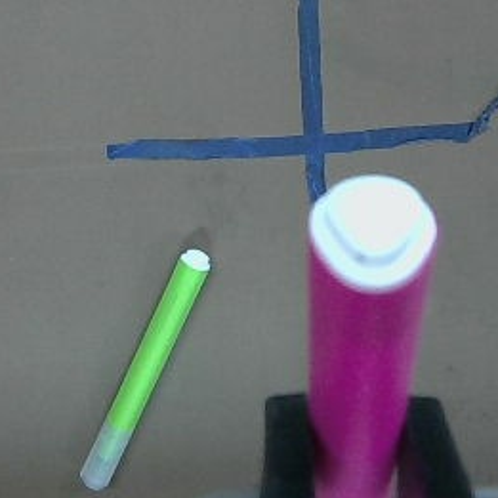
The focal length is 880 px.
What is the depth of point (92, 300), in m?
0.442
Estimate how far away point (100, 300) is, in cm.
44.2
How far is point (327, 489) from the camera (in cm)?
15.0
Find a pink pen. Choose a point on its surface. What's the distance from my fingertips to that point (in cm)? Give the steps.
Where the fingertips would meet: pixel (354, 462), depth ≈ 16.0 cm
Pink pen: pixel (371, 226), depth ≈ 10.9 cm
Forward = object depth − fingertip depth = 10.9 − 16.0 = -5.1 cm
Right of the fingertips ≈ -0.1 cm
Down from the fingertips ≈ -4.8 cm
Straight-line distance = √(forward² + right² + down²) = √((-5.1)² + (-0.1)² + (-4.8)²) = 7.0 cm
